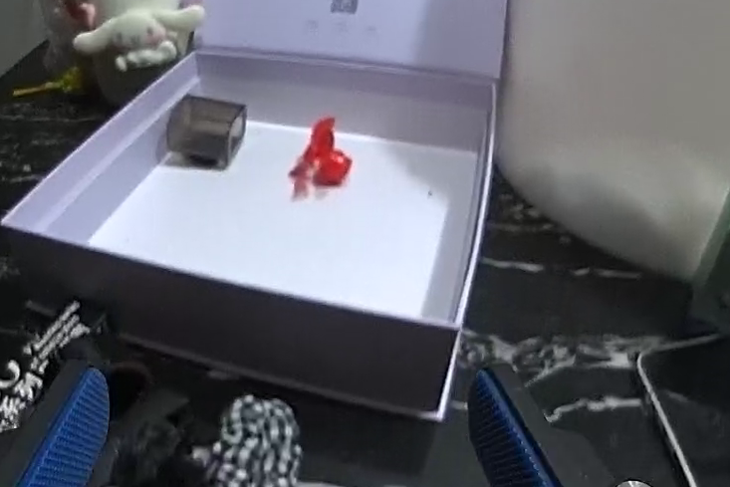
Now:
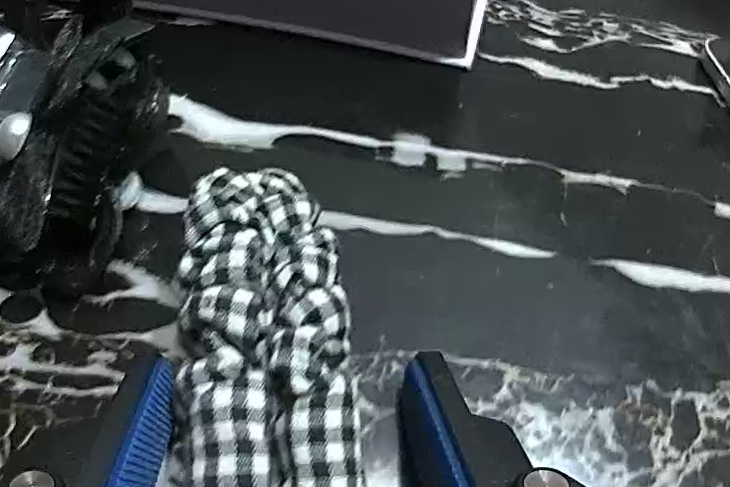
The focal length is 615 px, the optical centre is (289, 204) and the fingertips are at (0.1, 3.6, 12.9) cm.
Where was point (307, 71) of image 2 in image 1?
[317, 432]
